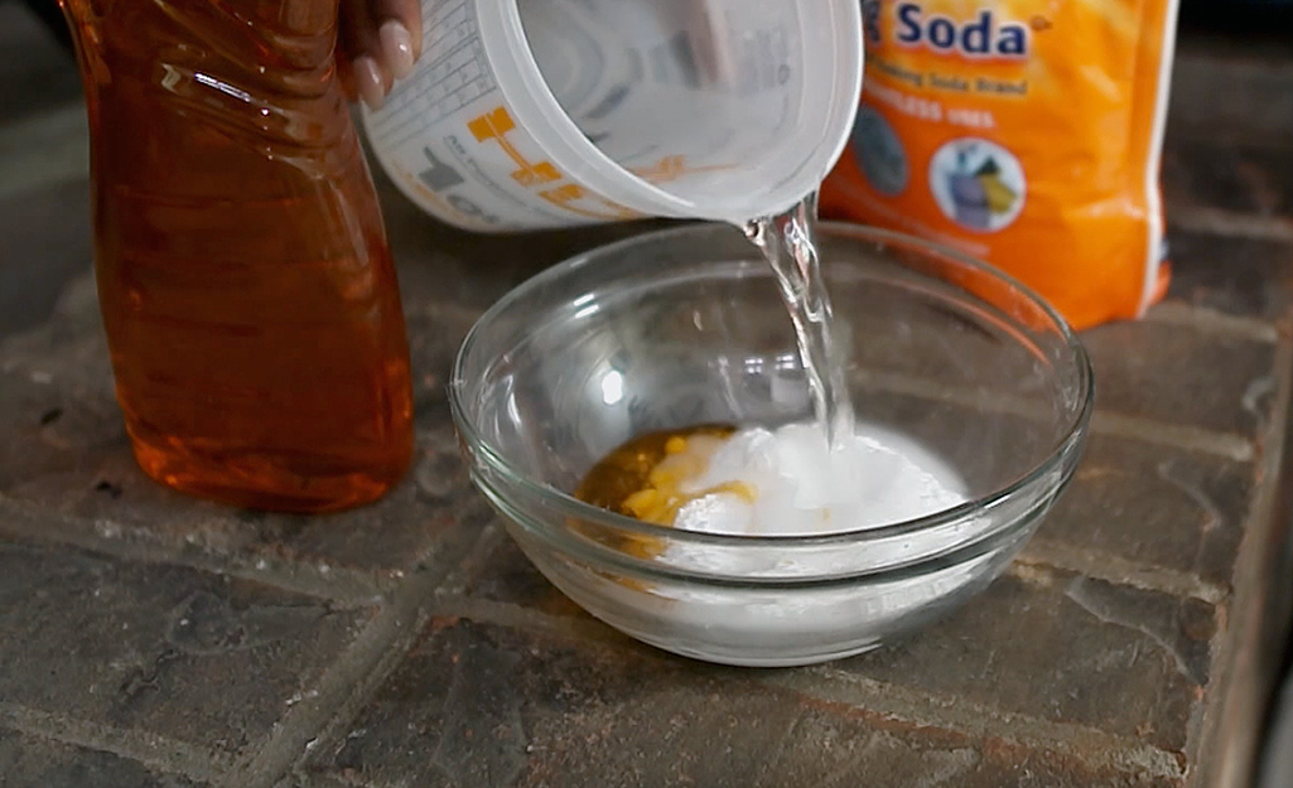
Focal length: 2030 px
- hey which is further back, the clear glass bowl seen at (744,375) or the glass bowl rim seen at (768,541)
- The clear glass bowl
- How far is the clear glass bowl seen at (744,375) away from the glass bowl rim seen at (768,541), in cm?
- 19.5 centimetres
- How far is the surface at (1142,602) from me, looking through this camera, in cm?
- 66.4 centimetres
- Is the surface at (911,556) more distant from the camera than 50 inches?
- Nope
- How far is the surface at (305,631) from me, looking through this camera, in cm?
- 65.8 centimetres
